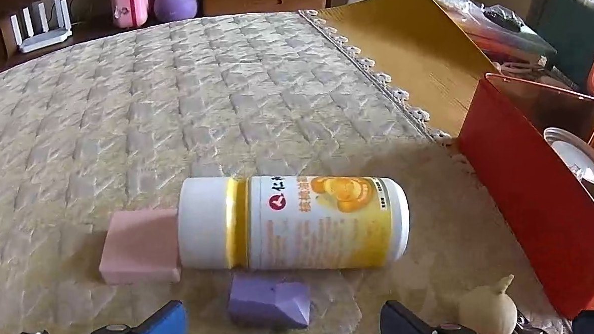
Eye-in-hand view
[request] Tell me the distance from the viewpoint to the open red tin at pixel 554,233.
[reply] 18.1 centimetres.
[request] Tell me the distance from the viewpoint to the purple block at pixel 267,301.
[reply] 16.3 centimetres.
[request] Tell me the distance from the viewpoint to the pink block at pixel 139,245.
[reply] 18.6 centimetres.
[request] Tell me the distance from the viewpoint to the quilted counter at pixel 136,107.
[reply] 29.5 centimetres.
